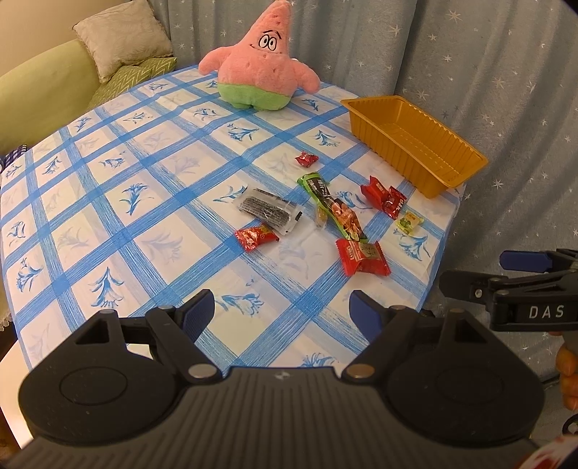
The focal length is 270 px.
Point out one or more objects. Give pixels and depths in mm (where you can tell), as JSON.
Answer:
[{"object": "black-and-clear packet", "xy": [268, 212]}, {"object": "blue-checked tablecloth", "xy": [108, 201], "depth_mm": 356}, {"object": "long green bar", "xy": [332, 206], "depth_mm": 342}, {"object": "empty golden tray", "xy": [434, 169]}, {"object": "yellow-green candy", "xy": [409, 221], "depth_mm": 366}, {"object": "green sofa", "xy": [39, 90]}]

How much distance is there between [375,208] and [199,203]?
25.9 cm

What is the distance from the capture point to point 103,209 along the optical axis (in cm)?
34.5

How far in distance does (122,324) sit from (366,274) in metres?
0.291

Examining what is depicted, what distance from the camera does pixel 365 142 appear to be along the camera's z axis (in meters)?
0.491

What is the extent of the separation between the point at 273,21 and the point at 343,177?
34.5cm

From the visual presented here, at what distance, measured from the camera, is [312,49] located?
0.729m

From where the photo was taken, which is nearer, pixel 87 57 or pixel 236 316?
pixel 236 316

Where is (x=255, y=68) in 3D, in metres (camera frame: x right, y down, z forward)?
(-0.048, -0.299, 0.438)

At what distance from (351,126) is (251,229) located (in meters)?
0.326

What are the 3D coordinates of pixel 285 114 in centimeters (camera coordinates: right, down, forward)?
(0.8, -24.2, 53.7)

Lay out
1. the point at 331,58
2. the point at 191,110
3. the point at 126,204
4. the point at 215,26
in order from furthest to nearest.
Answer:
the point at 215,26
the point at 331,58
the point at 191,110
the point at 126,204

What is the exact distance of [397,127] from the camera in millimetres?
568

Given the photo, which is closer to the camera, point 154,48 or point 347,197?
point 347,197

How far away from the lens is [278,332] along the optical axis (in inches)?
10.58

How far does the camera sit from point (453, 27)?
412 mm

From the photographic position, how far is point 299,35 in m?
0.687

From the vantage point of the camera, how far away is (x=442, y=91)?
0.550 metres
